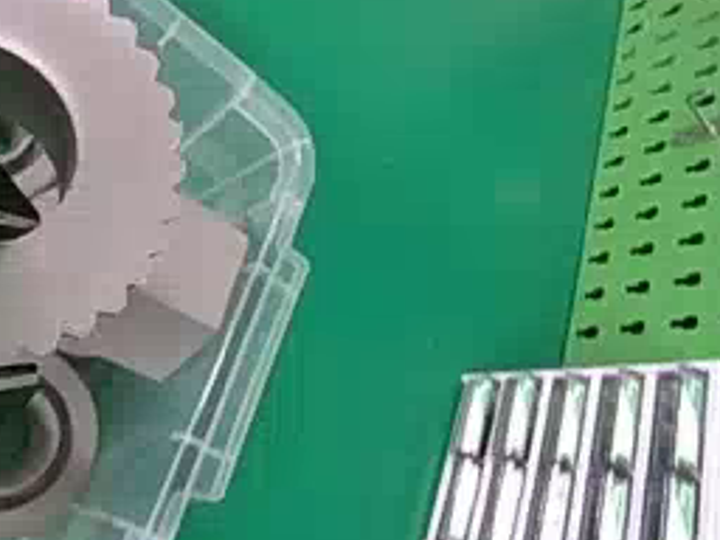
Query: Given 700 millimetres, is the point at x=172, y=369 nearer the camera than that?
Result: yes
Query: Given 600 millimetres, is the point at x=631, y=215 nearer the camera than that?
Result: no
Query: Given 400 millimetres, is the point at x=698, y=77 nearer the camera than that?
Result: no
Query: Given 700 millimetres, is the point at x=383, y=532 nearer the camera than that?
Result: yes
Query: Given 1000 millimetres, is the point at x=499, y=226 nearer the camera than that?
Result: yes
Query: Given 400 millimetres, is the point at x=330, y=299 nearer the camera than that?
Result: no
